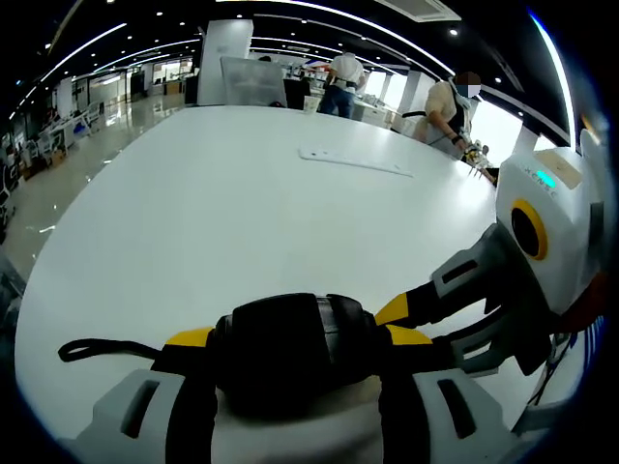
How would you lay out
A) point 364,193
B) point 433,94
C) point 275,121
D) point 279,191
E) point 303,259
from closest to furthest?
1. point 303,259
2. point 279,191
3. point 364,193
4. point 275,121
5. point 433,94

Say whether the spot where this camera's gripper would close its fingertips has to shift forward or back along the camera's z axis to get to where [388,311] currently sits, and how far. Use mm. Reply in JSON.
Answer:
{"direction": "forward", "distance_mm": 22}

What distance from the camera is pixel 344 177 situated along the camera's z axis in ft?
1.230

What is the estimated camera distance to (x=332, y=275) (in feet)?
0.672

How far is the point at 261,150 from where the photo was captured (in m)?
0.403

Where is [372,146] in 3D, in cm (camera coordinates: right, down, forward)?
(22.7, -29.6, 60.7)

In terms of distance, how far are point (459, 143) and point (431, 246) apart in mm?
1350

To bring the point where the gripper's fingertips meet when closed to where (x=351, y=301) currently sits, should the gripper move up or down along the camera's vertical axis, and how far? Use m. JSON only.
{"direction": "up", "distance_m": 0.029}

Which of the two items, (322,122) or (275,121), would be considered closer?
(275,121)

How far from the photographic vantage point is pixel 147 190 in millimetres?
245

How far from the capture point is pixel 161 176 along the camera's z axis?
0.277m

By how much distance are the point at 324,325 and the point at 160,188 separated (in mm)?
311

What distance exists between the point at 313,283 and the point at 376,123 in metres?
4.066

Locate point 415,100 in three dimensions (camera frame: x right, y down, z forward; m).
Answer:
(3.145, -3.852, 4.221)

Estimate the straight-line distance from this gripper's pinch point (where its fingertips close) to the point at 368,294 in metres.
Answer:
0.100

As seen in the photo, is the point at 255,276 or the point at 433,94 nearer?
the point at 255,276

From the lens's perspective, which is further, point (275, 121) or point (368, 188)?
point (275, 121)

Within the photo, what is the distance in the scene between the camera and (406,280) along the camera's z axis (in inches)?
8.52

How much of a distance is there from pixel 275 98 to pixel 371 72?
6118 mm

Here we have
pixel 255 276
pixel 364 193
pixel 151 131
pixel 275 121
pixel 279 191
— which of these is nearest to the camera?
pixel 255 276

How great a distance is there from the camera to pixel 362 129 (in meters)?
0.816

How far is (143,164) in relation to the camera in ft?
0.977

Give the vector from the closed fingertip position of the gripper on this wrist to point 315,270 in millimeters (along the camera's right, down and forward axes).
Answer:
(8, -24, 91)

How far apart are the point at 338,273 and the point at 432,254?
0.540 ft

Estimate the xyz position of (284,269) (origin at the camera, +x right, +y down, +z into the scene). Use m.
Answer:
(-0.019, 0.033, 0.200)

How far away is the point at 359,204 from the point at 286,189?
4.55 inches

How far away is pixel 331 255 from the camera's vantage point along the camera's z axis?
0.224m
